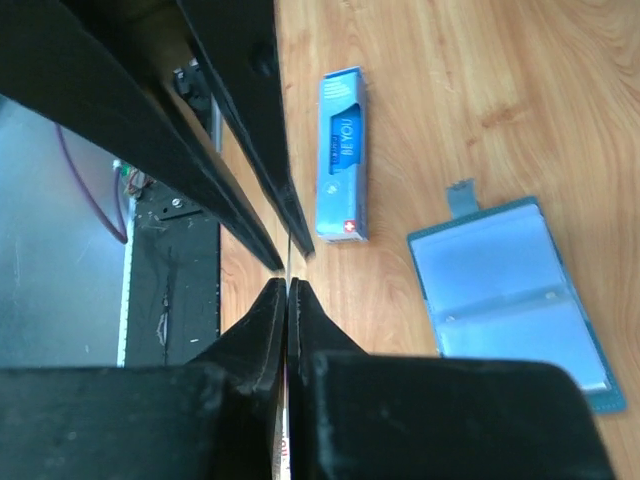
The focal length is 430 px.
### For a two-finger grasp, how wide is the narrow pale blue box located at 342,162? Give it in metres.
0.043 metres

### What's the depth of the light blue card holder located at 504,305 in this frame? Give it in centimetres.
31.4 centimetres

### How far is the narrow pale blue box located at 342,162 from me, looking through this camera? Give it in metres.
0.388 metres

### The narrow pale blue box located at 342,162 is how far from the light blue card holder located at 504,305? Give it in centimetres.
17.7 centimetres

